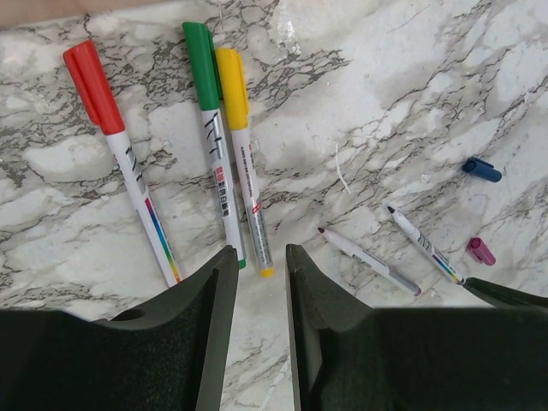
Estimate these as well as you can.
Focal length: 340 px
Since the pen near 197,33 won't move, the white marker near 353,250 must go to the left in the image to meet it.
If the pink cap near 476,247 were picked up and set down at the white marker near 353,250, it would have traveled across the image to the left.
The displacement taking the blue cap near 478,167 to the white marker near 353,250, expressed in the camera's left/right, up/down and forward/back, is 11.0 cm left, 6.5 cm down and 2.6 cm back.
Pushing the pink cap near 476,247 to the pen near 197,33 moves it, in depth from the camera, closer
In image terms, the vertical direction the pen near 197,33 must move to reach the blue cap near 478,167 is down.
